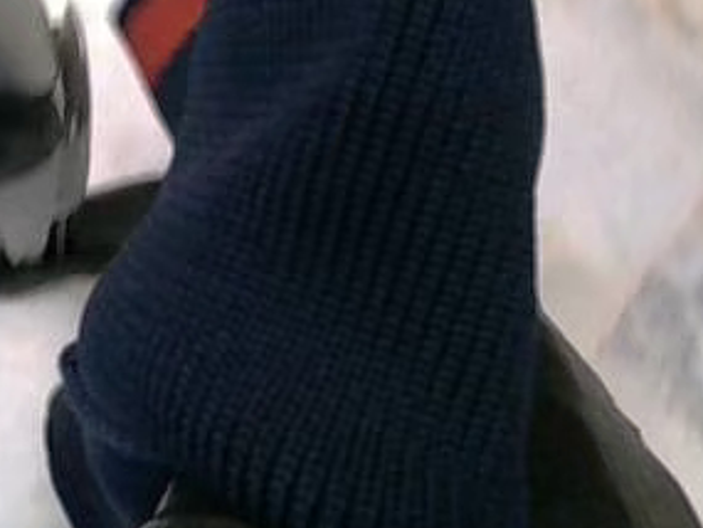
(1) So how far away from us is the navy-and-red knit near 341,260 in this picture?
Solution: 0.066 meters.
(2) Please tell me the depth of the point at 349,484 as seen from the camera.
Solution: 0.059 meters.
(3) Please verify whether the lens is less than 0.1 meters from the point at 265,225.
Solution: Yes.
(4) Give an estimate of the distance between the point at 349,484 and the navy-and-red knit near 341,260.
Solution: 0.015 meters.
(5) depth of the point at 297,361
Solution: 0.064 meters.
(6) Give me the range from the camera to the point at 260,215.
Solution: 0.068 meters.
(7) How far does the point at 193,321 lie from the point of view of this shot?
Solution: 0.067 meters.
